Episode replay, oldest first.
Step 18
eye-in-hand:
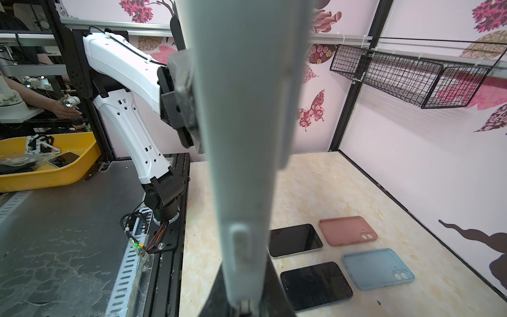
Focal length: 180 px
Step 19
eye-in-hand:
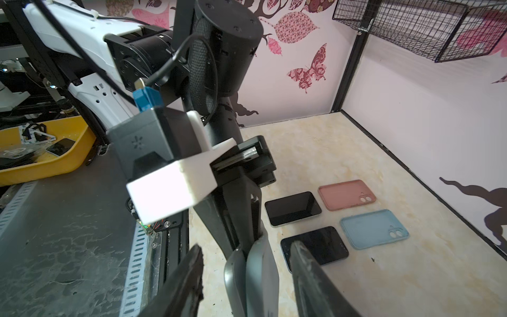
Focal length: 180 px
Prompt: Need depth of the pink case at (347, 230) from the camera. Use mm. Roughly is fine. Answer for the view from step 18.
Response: 513

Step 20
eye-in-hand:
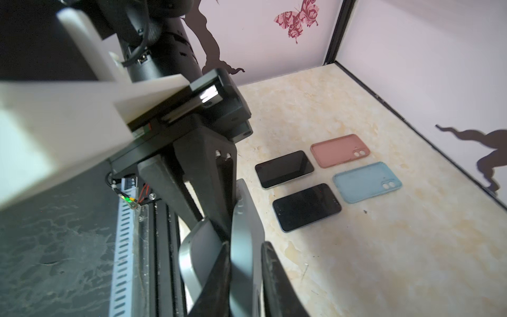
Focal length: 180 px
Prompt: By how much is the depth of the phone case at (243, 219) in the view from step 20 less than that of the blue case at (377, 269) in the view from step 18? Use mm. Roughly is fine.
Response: 332

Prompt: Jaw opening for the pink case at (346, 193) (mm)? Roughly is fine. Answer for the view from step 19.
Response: 76

